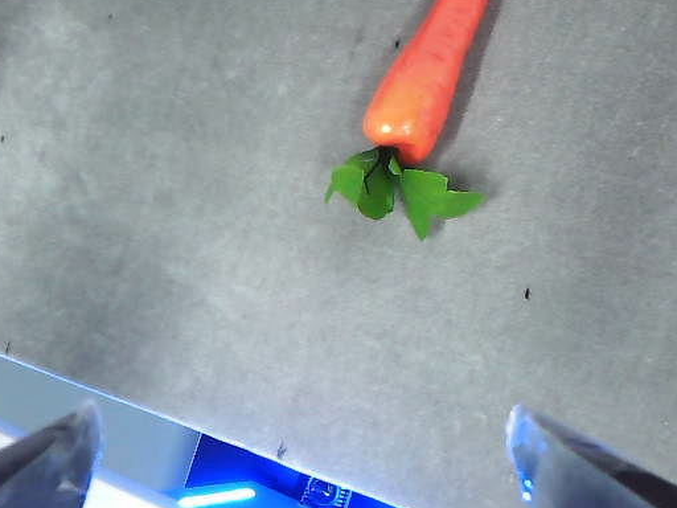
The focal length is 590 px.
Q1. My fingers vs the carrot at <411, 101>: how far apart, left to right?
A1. right by 5.3 cm

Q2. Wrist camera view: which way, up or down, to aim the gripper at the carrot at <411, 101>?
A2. up

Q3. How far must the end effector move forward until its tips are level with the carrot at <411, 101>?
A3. around 20.9 cm

